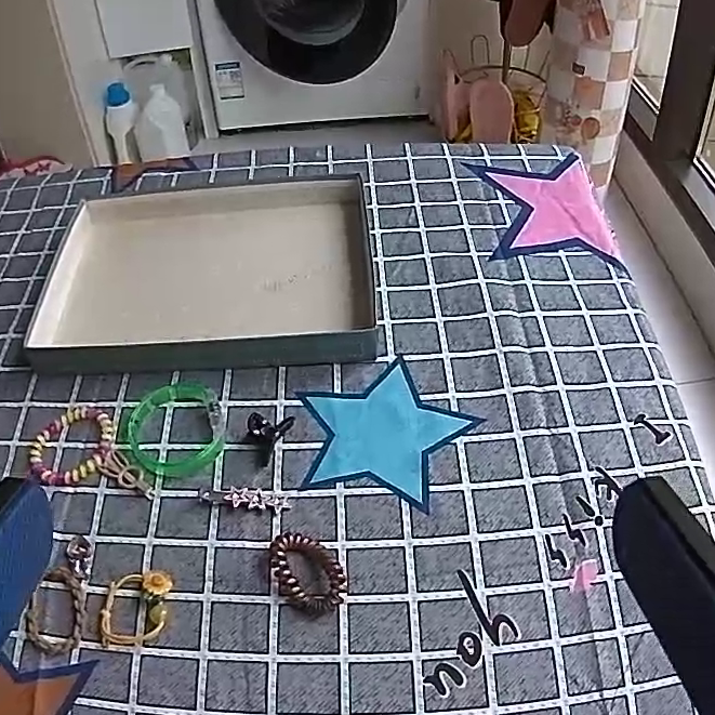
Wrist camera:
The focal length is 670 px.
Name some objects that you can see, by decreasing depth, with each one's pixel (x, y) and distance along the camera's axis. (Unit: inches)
1. white plastic bottle: [160, 132]; 63.4 in
2. white plastic bottle: [121, 115]; 63.1 in
3. shallow rectangular tray: [279, 272]; 23.7 in
4. colorful beaded bracelet: [105, 459]; 18.5 in
5. yellow bracelet: [156, 586]; 15.3 in
6. brown coiled hair tie: [329, 595]; 15.2 in

